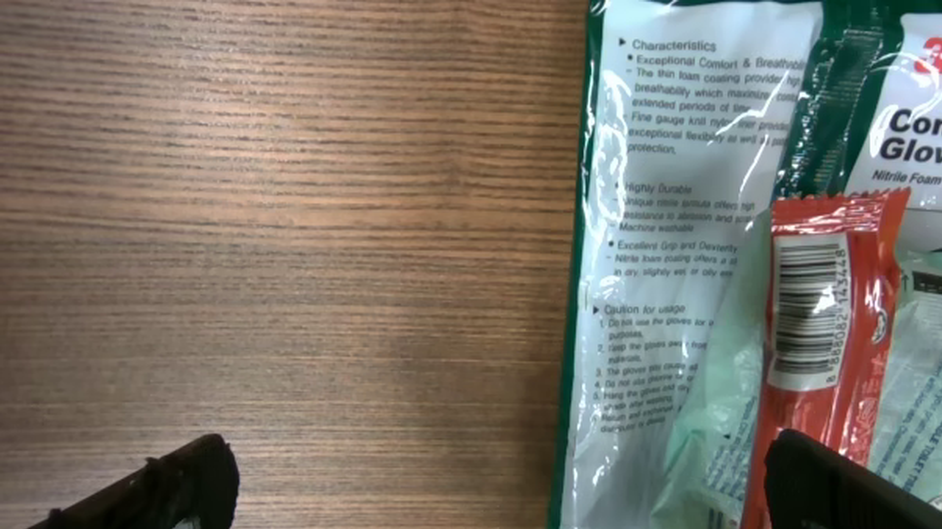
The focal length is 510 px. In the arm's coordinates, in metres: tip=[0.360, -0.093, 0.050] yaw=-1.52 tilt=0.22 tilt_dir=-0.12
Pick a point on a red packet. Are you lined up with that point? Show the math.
Red packet: at (836, 274)
Spot straight below the gripper: (491, 345)
Gap right in the picture ≈ 0.068 m
Gap up in the picture ≈ 0.034 m
Picture right, in the arm's axes = (cos(yaw), sin(yaw)) = (cos(-1.52), sin(-1.52)) = (0.051, -0.999)
Picture up, in the arm's axes = (-sin(yaw), cos(yaw)) = (0.999, 0.051)
Move = gap right × picture right + gap up × picture up = 0.068 × (0.051, -0.999) + 0.034 × (0.999, 0.051) = (0.037, -0.066) m
Target = tip + move = (0.360, -0.093) + (0.037, -0.066) = (0.397, -0.159) m
Length of the move = √(0.037² + (-0.066)²) = 0.076 m
Lined up (within 0.02 m)? 0.076 ≥ 0.02, so no
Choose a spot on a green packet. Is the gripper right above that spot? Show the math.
Green packet: at (927, 453)
Spot straight below the gripper: (491, 345)
Gap right in the picture ≈ 0.109 m
Gap up in the picture ≈ -0.016 m
Picture right, in the arm's axes = (cos(yaw), sin(yaw)) = (cos(-1.52), sin(-1.52)) = (0.051, -0.999)
Picture up, in the arm's axes = (-sin(yaw), cos(yaw)) = (0.999, 0.051)
Move = gap right × picture right + gap up × picture up = 0.109 × (0.051, -0.999) + (-0.016) × (0.999, 0.051) = (-0.010, -0.110) m
Target = tip + move = (0.360, -0.093) + (-0.010, -0.110) = (0.350, -0.203) m
Length of the move = √((-0.010)² + (-0.110)²) = 0.110 m
Lined up (within 0.02 m)? 0.110 ≥ 0.02, so no
